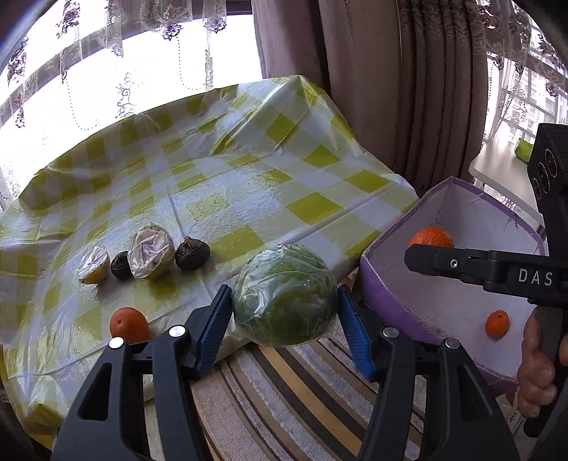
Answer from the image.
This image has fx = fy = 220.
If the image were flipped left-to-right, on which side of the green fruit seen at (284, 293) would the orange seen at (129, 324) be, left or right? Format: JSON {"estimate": "right"}
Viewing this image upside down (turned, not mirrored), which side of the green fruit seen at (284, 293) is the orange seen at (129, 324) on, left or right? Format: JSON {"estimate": "right"}
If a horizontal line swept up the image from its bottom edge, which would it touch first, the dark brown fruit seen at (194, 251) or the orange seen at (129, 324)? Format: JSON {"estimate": "the orange"}
